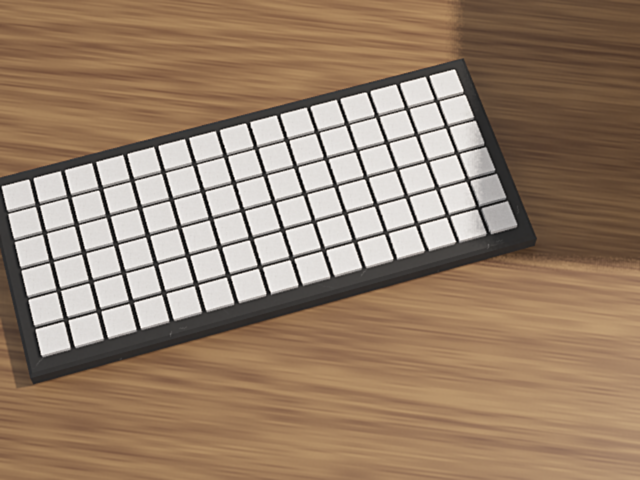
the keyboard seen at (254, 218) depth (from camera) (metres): 0.864
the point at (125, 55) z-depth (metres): 0.933
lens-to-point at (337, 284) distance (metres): 0.849
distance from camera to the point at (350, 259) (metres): 0.852
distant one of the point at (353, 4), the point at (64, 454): point at (353, 4)
